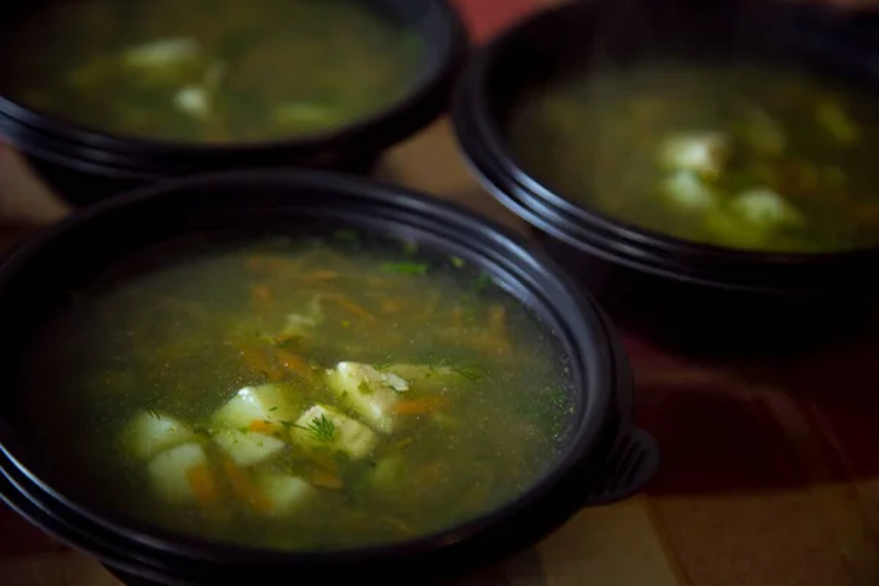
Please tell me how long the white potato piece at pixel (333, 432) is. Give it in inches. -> Based on the photo, the length of the white potato piece at pixel (333, 432) is estimated at 0.8 inches.
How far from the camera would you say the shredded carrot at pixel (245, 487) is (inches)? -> The estimated depth of the shredded carrot at pixel (245, 487) from the camera is 15.7 inches.
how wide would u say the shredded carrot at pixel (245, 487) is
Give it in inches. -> From the image, the width of the shredded carrot at pixel (245, 487) is estimated at 0.2 inches.
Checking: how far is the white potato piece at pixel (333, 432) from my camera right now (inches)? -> The camera sees the white potato piece at pixel (333, 432) at a depth of 16.3 inches.
